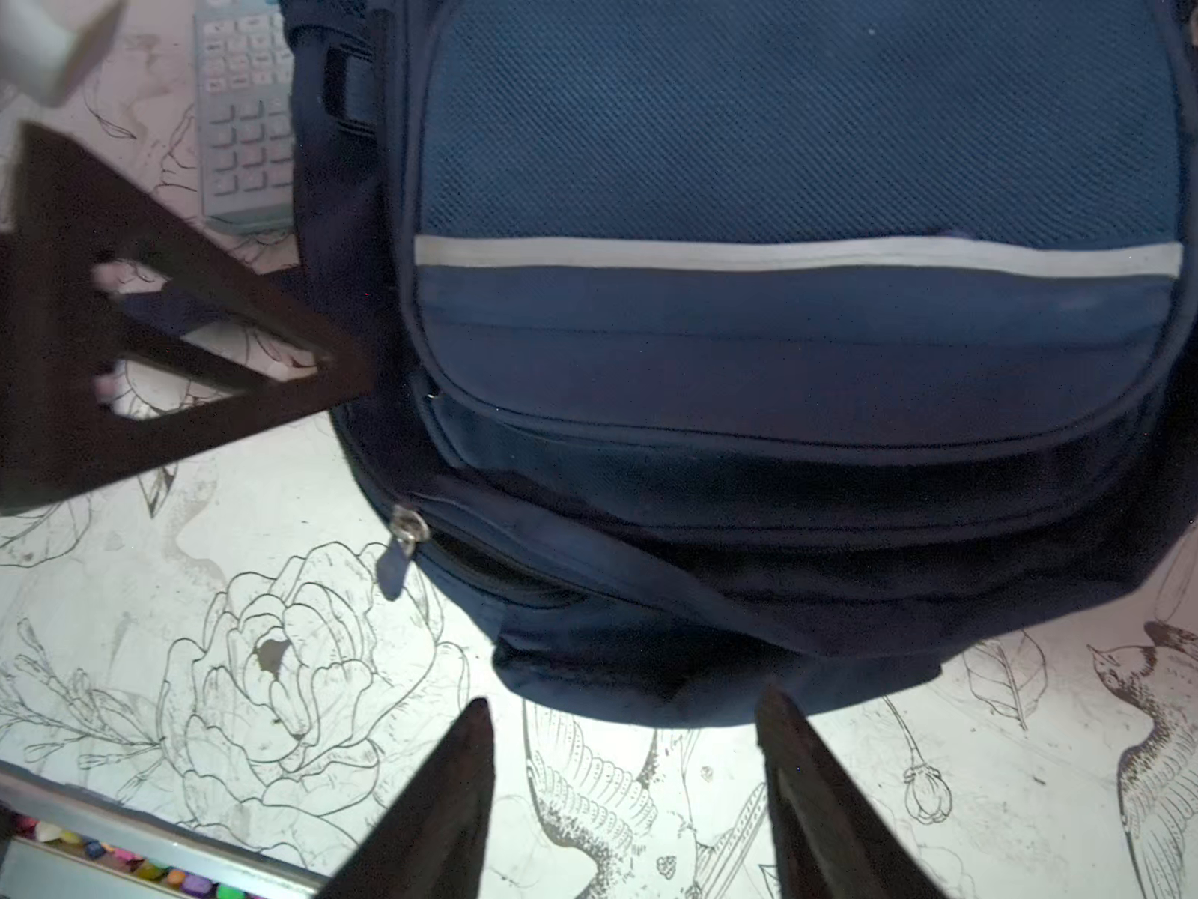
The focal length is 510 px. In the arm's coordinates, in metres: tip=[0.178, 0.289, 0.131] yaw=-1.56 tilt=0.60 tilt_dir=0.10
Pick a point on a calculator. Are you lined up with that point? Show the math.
Calculator: pixel (245, 117)
Spot straight below the gripper: (634, 637)
Error right in the image: about -0.173 m
Error up in the image: about 0.200 m
Image right, in the arm's axes = (cos(yaw), sin(yaw)) = (cos(-1.56), sin(-1.56)) = (0.011, -1.000)
Image up, in the arm's axes = (-sin(yaw), cos(yaw)) = (1.000, 0.011)
Move = error right * image right + error up * image up = -0.173 * (0.011, -1.000) + 0.200 * (1.000, 0.011) = (0.198, 0.175) m
Target = tip + move = (0.178, 0.289) + (0.198, 0.175) = (0.376, 0.464) m
Distance to move = sqrt(0.198^2 + 0.175^2) = 0.264 m
Lined up (within 0.02 m)? 0.264 >= 0.02, so no
